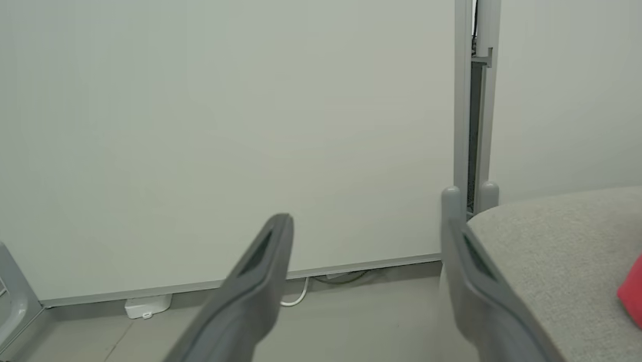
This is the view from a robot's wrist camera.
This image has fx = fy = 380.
<question>In terms of depth, which comes first from the camera: the spot at pixel 63,248 or the spot at pixel 374,335?</question>
<answer>the spot at pixel 374,335</answer>
<question>What's the camera's distance to the spot at pixel 94,58?</question>
<answer>27.3 inches</answer>
<question>What's the range from the camera to the spot at pixel 6,111?</question>
<answer>29.0 inches</answer>
<question>distance from camera to the spot at pixel 72,181?</question>
<answer>31.0 inches</answer>
<question>In this image, is the spot at pixel 383,298 over 70 inches away from the camera? Reply YES or NO.</question>
<answer>NO</answer>
